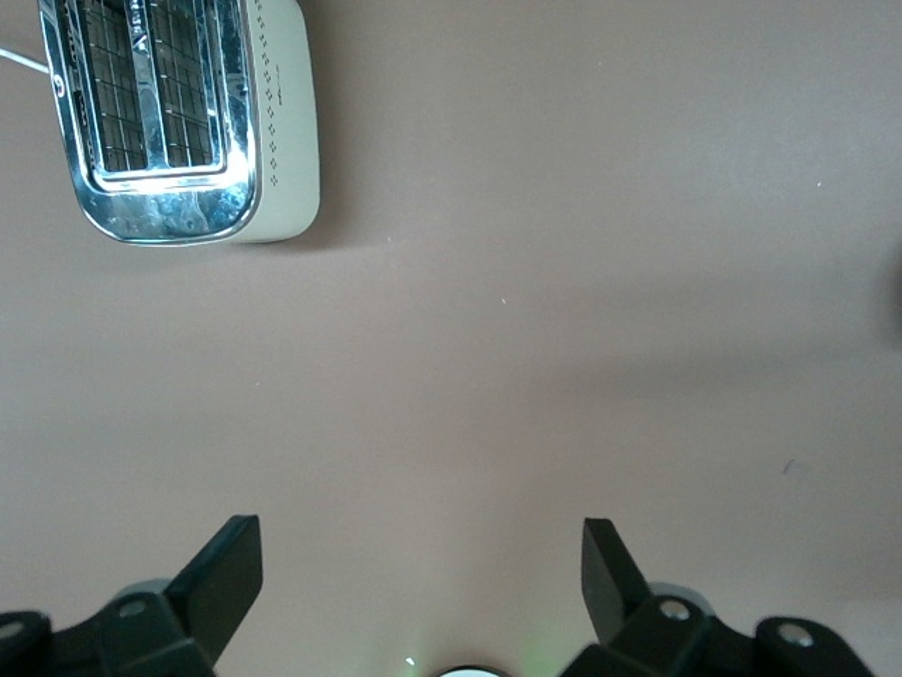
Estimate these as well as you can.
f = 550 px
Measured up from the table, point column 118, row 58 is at 14.0 centimetres.
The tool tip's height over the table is 44.5 centimetres.
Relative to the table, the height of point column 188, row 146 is 15.2 centimetres.
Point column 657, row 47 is 0.0 centimetres above the table.
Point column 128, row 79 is 13.8 centimetres above the table.
